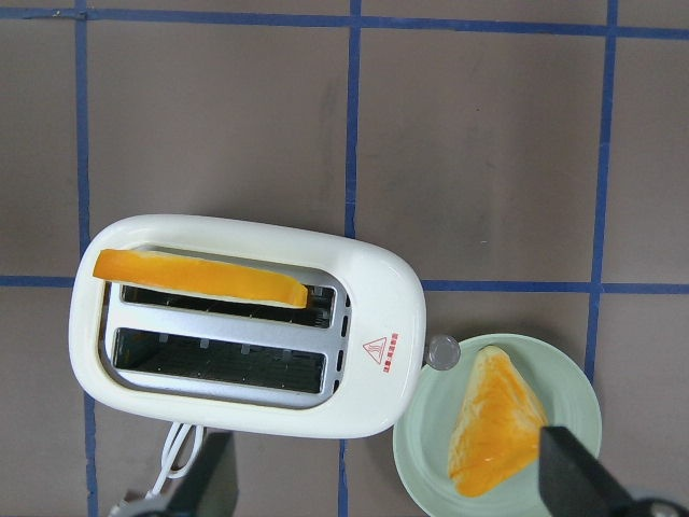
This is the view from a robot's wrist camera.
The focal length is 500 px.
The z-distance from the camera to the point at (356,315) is 31.2 cm.
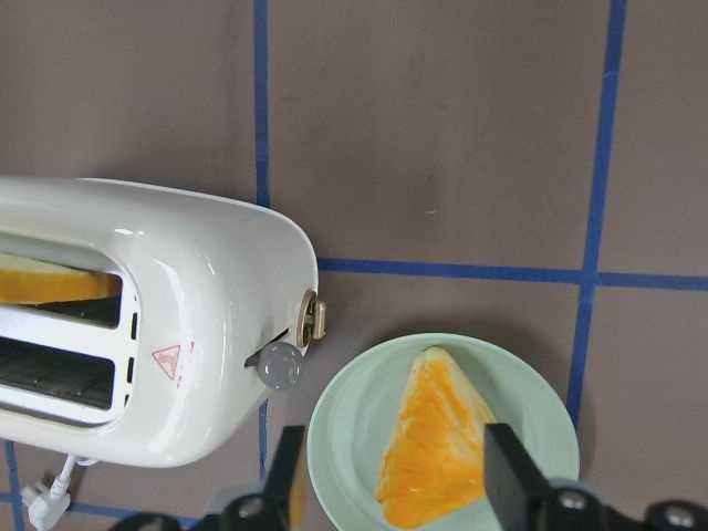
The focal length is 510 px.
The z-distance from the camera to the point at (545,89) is 34.4 cm.
